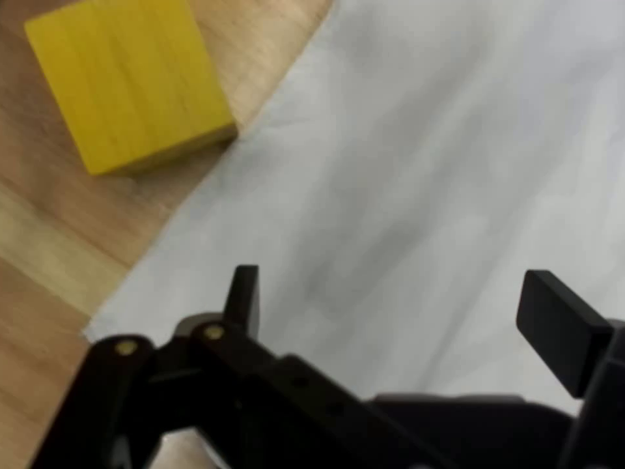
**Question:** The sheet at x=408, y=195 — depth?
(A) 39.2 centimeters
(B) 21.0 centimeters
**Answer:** (B) 21.0 centimeters

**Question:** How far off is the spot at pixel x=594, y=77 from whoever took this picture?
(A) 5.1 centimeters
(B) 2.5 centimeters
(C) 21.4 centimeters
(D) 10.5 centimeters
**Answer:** (C) 21.4 centimeters

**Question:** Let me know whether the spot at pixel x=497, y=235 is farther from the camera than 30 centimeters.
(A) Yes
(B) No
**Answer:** (B) No

